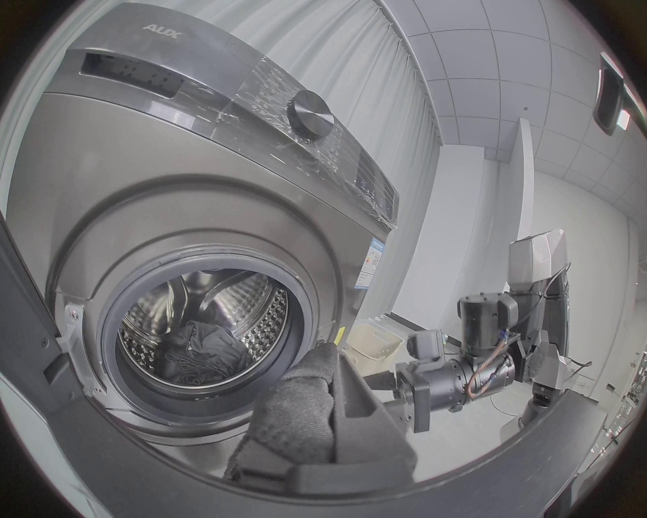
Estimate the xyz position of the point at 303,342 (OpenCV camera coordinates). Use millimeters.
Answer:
(-38, 159, 307)

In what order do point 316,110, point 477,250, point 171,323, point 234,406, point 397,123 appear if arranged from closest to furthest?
point 316,110 < point 234,406 < point 171,323 < point 397,123 < point 477,250

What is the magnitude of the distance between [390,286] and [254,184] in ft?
7.070

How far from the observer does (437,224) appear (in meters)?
2.192

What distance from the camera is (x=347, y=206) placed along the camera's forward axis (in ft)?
0.872

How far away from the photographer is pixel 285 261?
0.234 metres

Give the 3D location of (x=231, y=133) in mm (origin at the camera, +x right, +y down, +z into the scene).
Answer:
(-85, -116, 129)

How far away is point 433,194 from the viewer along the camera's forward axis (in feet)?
7.439

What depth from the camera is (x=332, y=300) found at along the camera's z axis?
1.077 feet

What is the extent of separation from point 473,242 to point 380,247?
2.471 m

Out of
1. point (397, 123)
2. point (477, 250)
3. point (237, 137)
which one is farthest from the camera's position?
point (477, 250)

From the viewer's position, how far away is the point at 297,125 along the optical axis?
0.158 metres

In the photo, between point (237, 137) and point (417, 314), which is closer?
point (237, 137)

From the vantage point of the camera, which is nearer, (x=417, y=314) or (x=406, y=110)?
(x=406, y=110)

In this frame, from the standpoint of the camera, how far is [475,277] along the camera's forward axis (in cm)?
187.4

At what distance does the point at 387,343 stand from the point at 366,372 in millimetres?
372

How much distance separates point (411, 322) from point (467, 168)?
2456 millimetres

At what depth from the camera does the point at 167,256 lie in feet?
0.429

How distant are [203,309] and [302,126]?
1.638 feet

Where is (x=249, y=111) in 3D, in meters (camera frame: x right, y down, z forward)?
(-0.069, -0.136, 0.125)

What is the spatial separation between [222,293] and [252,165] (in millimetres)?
424

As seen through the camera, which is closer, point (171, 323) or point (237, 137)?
point (237, 137)

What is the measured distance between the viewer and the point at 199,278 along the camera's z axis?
0.402 metres
